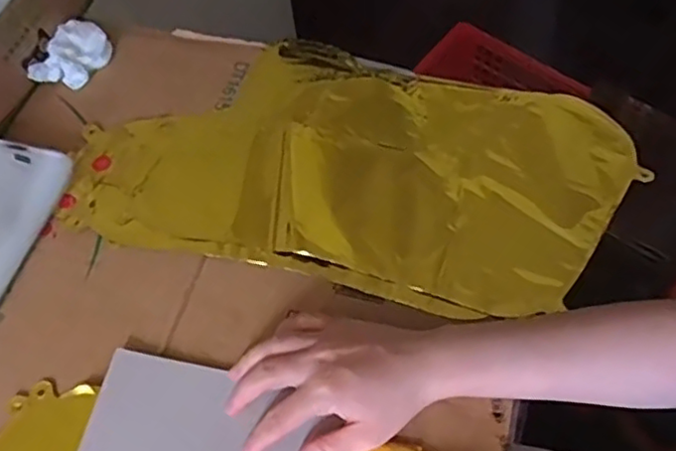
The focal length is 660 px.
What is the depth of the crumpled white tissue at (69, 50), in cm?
58.0
